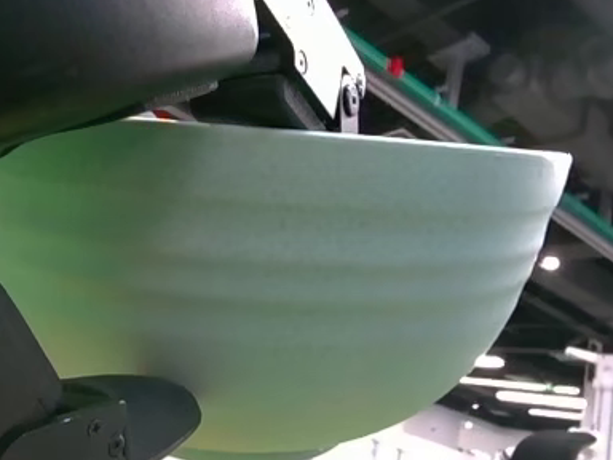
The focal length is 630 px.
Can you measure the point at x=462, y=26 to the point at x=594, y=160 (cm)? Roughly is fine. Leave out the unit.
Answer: 140
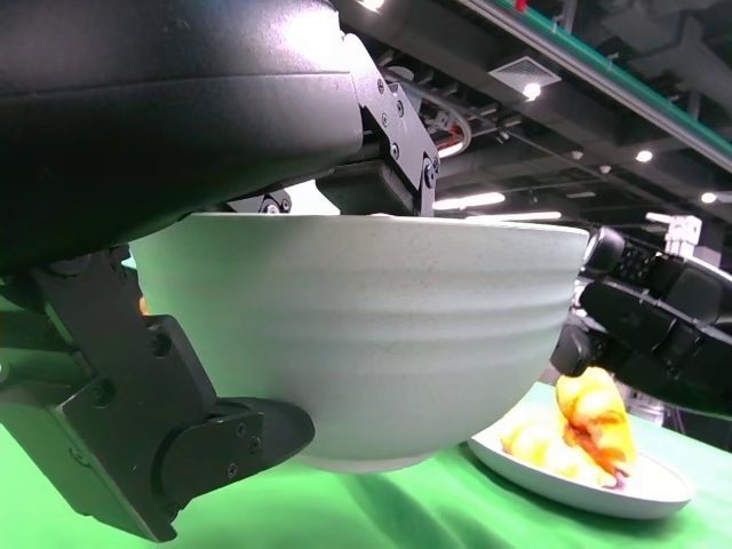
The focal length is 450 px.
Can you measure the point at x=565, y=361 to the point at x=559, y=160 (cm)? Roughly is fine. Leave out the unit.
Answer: 596
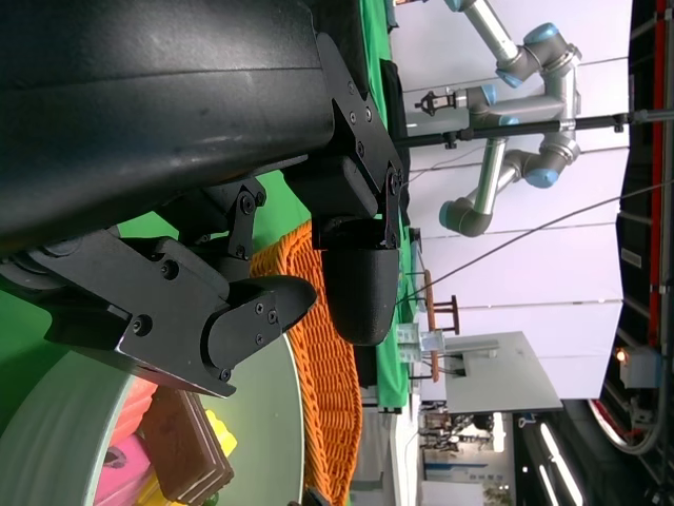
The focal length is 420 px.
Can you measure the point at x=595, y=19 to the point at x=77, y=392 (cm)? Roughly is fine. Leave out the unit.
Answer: 216
